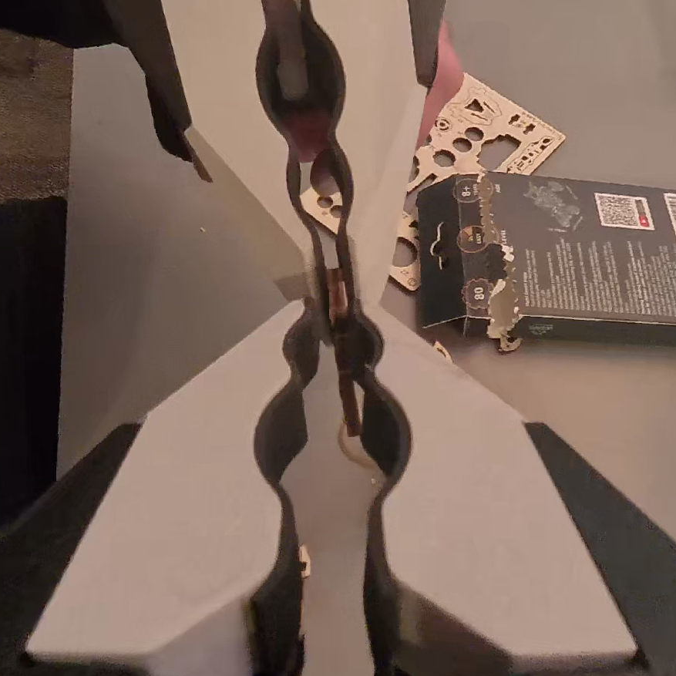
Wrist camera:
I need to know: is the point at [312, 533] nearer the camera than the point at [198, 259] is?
yes
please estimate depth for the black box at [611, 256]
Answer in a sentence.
It's 13.4 inches away.
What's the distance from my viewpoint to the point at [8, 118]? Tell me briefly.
About 50.8 inches from the camera.
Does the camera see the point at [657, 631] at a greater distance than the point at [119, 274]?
no
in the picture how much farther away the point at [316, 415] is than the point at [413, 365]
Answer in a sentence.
Depth difference is 8.0 inches.
